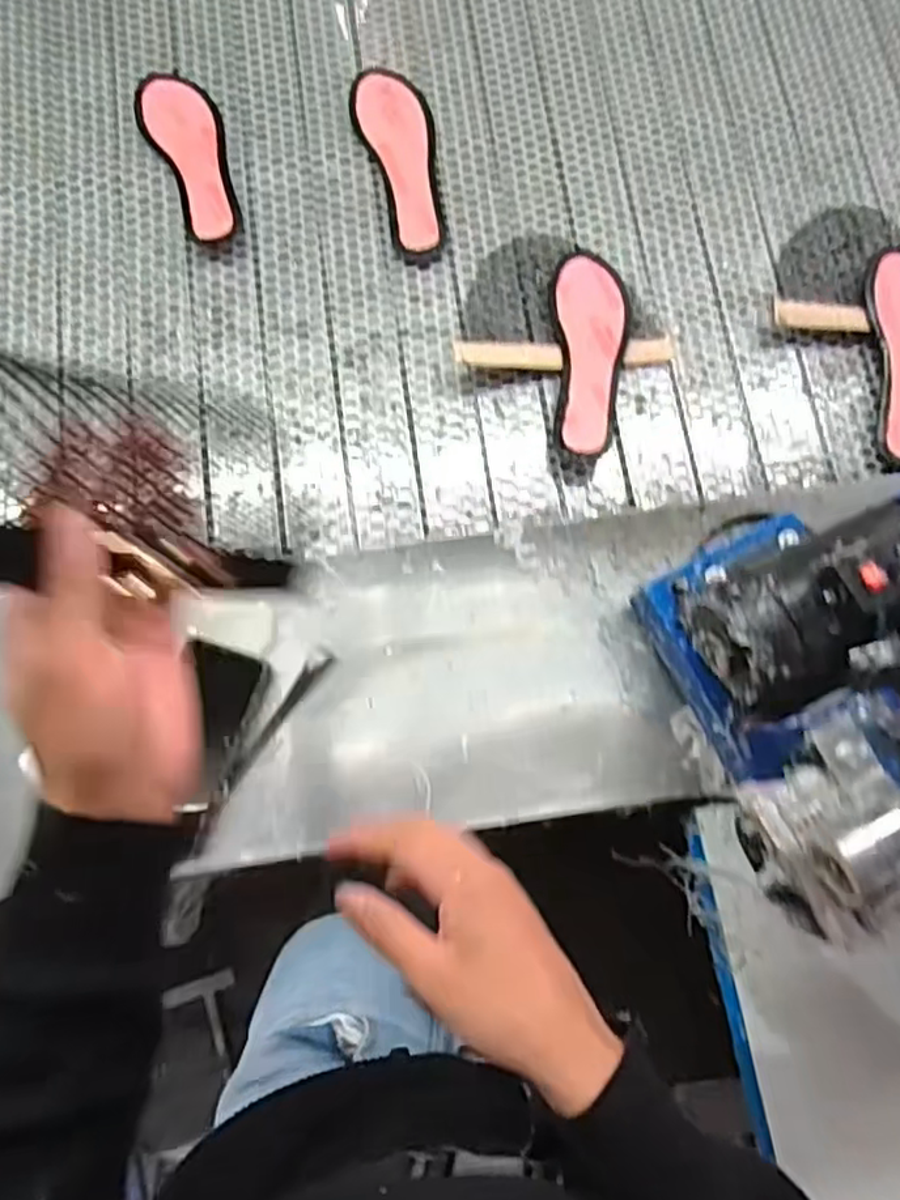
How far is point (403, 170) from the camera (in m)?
0.804
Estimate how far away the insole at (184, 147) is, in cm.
80.7
